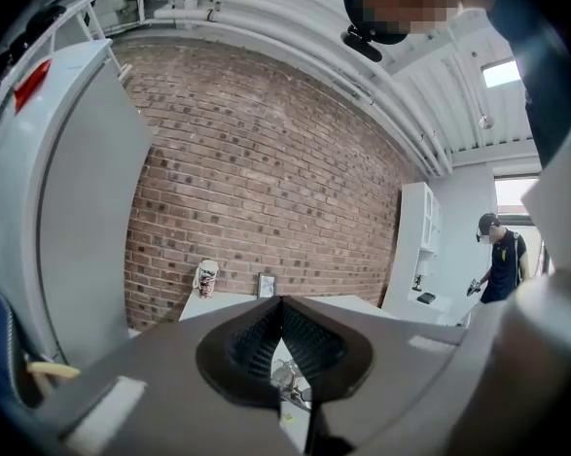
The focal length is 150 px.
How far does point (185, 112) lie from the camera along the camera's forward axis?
590mm

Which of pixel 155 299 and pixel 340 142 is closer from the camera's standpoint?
pixel 155 299

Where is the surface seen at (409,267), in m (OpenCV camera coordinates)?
(1.164, 0.373, 1.141)

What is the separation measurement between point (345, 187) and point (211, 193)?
0.916m

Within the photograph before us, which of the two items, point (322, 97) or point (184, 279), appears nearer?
point (184, 279)

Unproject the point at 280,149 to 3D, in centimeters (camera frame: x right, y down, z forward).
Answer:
(-2.6, -47.9, 83.0)

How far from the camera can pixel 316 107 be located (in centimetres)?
92.7

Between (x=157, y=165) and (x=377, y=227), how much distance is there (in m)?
1.671

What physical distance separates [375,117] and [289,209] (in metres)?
1.456

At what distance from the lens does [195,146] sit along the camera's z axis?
638 mm

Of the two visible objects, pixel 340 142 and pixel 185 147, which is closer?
pixel 185 147

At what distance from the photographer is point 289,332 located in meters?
0.094

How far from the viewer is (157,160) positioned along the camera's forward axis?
1.849 feet

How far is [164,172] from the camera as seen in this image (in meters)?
0.588

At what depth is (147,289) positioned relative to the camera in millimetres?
568

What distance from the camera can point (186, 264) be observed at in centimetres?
65.8

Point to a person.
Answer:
(499, 258)

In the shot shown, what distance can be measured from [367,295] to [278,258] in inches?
39.67
